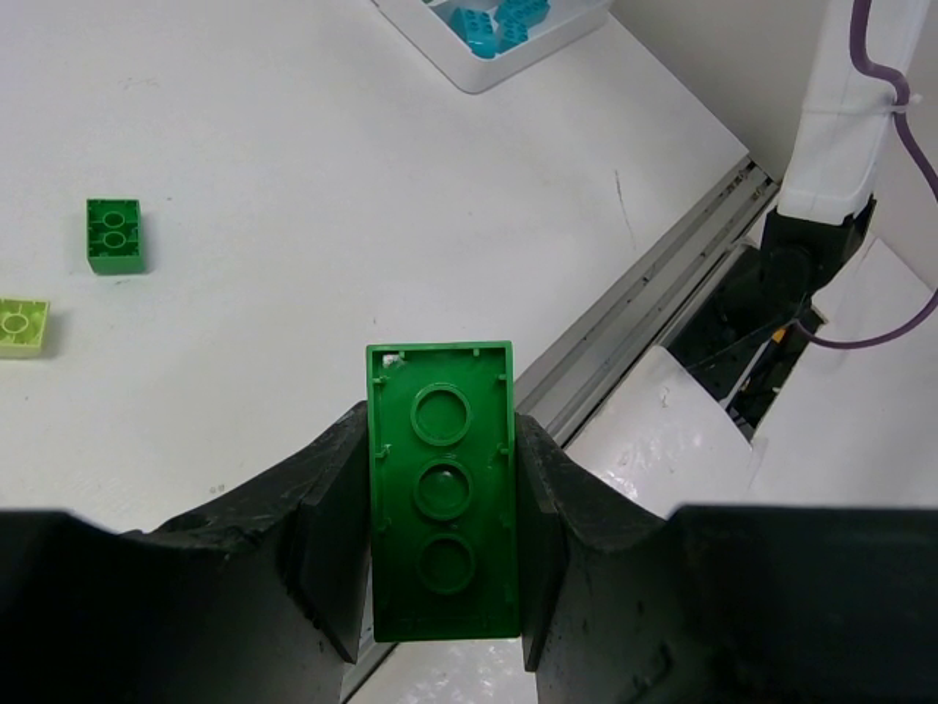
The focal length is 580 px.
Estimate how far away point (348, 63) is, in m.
0.541
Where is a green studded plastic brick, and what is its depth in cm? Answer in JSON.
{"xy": [441, 404], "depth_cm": 12.8}
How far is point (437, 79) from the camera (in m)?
0.574
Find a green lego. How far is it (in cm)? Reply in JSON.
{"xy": [24, 319], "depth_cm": 34.6}
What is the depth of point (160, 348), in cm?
38.6
